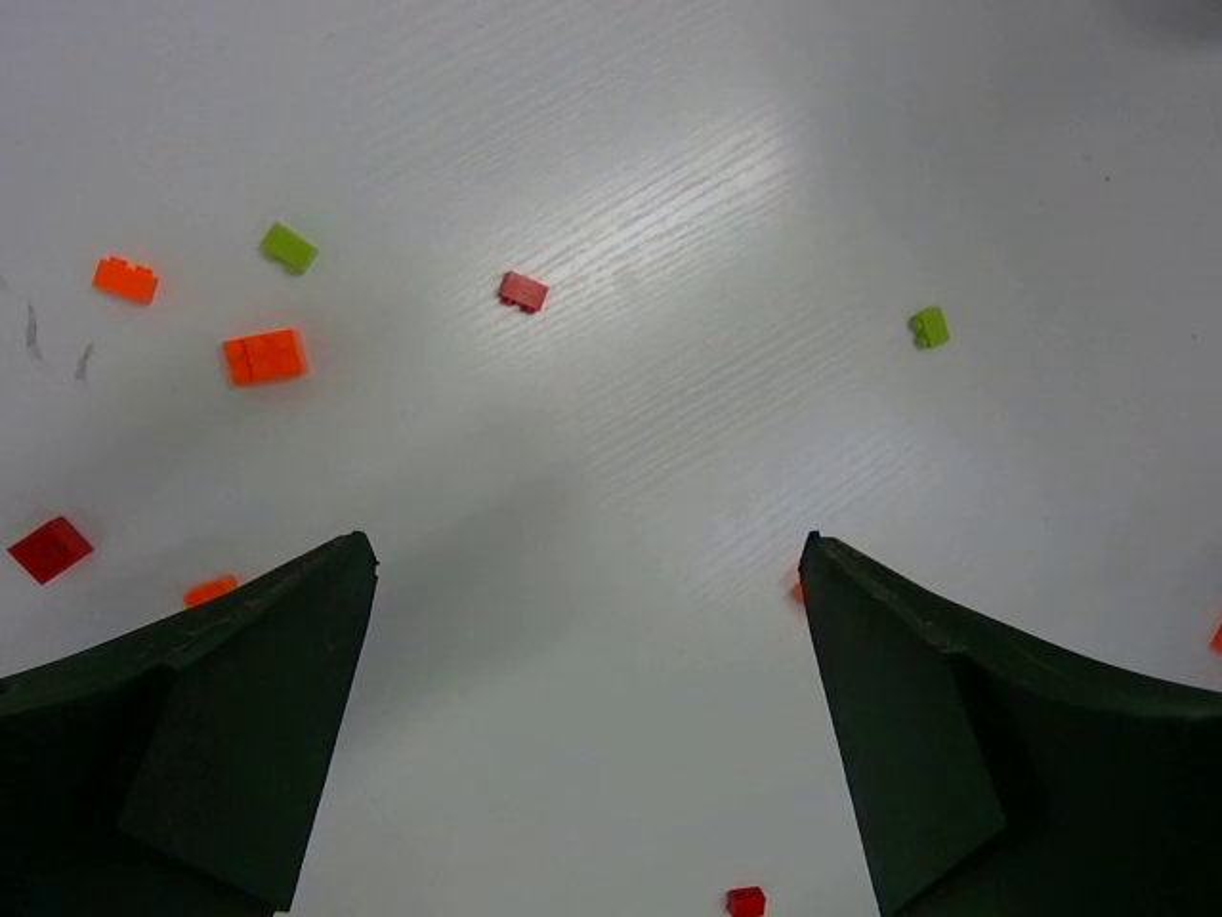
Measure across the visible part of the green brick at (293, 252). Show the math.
Physical size ≈ 1.7 cm
Edge pixels: (266, 234), (310, 264)
Size in pixels = sqrt((310 - 266)^2 + (264 - 234)^2) = 53 px
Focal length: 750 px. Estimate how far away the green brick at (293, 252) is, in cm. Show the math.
Depth = focal length * physical size / size in pixels = 750 * 1.7 / 53 = 24.1 cm
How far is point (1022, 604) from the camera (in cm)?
36.4
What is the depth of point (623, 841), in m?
0.329
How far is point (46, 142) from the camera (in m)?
0.238
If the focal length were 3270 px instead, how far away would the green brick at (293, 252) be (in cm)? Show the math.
Depth = focal length * physical size / size in pixels = 3270 * 1.7 / 53 = 104.9 cm
